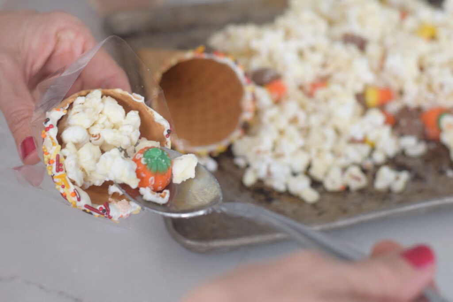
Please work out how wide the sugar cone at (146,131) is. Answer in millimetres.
Looks like 52 mm.
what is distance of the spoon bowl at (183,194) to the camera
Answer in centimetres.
About 29.1 cm from the camera.
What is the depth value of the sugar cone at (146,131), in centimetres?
About 30.4 cm from the camera.
